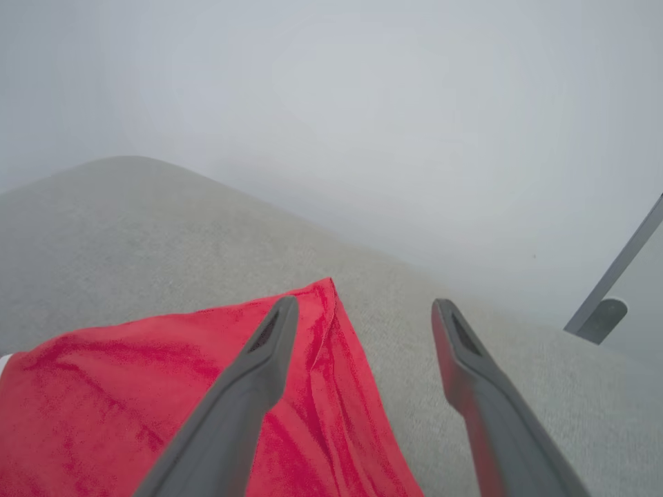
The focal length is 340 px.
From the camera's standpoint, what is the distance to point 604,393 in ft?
0.92

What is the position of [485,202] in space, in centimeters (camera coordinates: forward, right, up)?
(51.4, 23.7, 7.1)

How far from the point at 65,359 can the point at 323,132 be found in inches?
18.47

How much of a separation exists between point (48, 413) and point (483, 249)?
22.41 inches

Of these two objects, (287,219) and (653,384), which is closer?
(653,384)

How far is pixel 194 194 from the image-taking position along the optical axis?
49.7 cm

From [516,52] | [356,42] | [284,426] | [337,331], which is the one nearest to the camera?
[284,426]

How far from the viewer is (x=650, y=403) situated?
0.27 meters

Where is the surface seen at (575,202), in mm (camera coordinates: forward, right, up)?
(445, 337, 63)

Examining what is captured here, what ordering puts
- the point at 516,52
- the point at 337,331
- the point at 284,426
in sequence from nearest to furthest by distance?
the point at 284,426
the point at 337,331
the point at 516,52

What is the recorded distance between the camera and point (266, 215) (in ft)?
1.50

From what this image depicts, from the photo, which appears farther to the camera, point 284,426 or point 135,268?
point 135,268

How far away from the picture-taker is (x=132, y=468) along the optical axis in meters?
0.23

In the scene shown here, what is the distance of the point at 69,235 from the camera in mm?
421

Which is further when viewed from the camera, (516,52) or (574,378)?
(516,52)

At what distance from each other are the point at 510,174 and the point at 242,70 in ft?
1.53

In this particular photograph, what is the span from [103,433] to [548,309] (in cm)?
61.9

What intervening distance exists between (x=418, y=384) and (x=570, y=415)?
0.13 m

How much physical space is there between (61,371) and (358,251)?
0.29m

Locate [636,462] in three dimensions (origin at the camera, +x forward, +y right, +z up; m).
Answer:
(0.234, 0.232, -0.164)

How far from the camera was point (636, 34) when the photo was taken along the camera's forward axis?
31.9 cm

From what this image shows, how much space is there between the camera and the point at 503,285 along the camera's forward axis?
1.911 ft

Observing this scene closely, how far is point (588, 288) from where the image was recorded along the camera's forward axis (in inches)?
19.92
